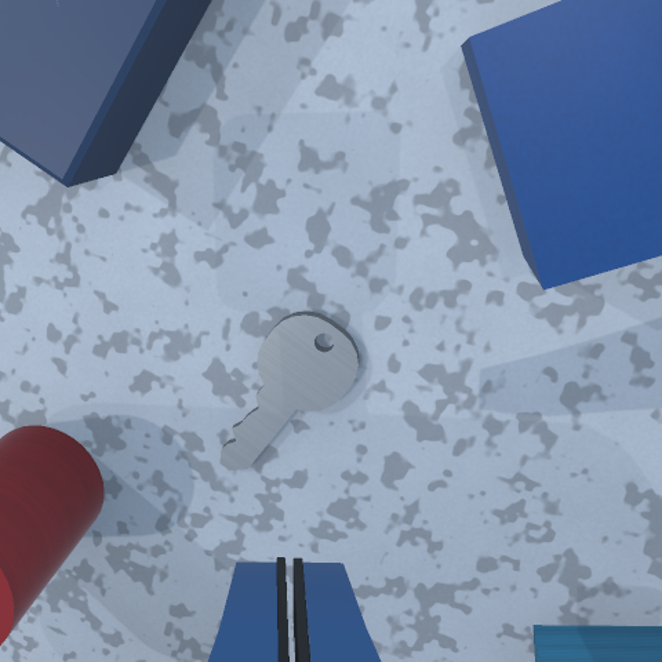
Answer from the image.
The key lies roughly 6 centimetres from the fingertips.
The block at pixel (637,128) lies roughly 8 centimetres from the fingertips.
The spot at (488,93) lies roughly 8 centimetres from the fingertips.
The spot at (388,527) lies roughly 7 centimetres from the fingertips.
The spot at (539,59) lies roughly 8 centimetres from the fingertips.
